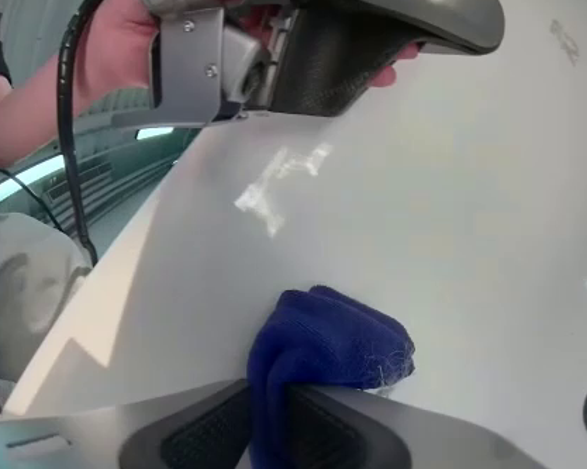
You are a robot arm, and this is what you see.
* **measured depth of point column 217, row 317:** 5 inches
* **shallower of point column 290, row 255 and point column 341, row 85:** point column 341, row 85
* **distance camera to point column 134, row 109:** 3 inches
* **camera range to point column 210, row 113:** 3 inches
